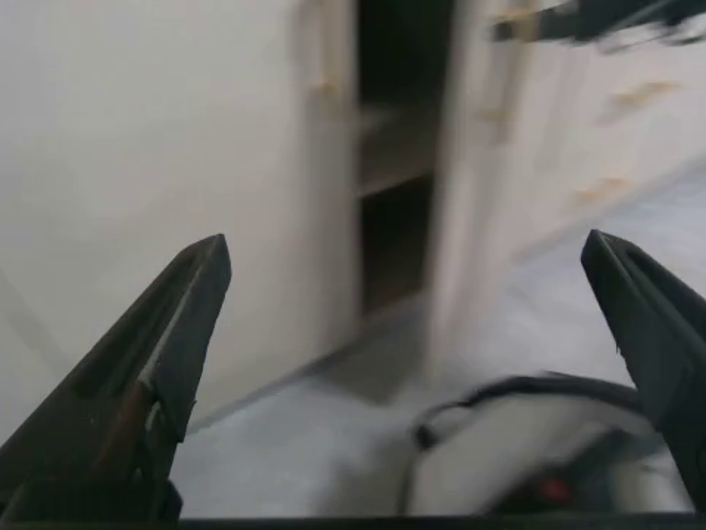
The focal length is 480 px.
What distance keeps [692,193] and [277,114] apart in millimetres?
1203

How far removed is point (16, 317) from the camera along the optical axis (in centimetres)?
46.9

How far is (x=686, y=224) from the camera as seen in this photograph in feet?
3.70

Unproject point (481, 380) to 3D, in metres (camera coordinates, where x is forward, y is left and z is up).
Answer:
(0.870, -0.237, -0.212)

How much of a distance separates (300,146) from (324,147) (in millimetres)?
29

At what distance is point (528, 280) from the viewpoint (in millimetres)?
1041

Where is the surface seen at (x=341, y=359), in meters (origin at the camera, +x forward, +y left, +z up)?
(0.878, 0.020, -0.173)

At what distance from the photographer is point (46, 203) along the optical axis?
40.2 centimetres

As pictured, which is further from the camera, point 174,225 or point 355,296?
point 355,296

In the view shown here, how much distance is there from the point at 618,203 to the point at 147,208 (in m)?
1.01

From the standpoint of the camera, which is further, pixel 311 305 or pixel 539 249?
pixel 539 249

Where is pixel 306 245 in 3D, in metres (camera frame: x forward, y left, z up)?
(0.601, 0.057, 0.025)

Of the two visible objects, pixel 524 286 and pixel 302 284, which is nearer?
pixel 302 284

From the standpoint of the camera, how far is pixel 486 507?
512mm

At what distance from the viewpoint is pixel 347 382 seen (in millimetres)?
850

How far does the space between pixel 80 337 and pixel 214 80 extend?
0.32 metres

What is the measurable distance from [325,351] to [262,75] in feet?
1.59

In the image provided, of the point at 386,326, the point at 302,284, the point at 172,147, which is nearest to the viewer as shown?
the point at 172,147

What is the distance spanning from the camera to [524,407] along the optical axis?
0.59 m

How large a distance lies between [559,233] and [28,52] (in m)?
0.96

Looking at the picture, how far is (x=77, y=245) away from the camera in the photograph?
0.44 meters

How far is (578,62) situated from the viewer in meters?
0.69

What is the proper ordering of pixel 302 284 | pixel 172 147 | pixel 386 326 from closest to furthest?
pixel 172 147
pixel 302 284
pixel 386 326
